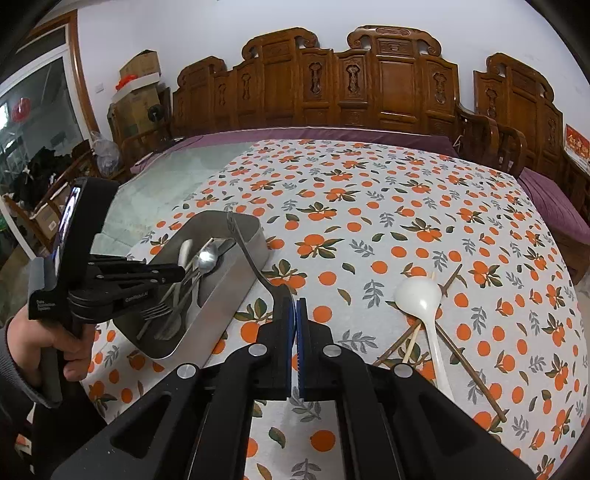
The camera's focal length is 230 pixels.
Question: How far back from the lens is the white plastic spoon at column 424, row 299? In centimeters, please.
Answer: 20 centimeters

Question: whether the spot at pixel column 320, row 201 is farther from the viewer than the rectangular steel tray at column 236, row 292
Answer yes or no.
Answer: yes

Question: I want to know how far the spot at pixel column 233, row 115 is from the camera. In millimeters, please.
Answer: 1367 millimeters

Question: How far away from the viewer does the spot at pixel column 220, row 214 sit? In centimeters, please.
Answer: 31 centimeters

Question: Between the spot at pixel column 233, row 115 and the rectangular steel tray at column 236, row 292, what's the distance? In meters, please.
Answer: 1.54 meters

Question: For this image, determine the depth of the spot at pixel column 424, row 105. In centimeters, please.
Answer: 87 centimeters

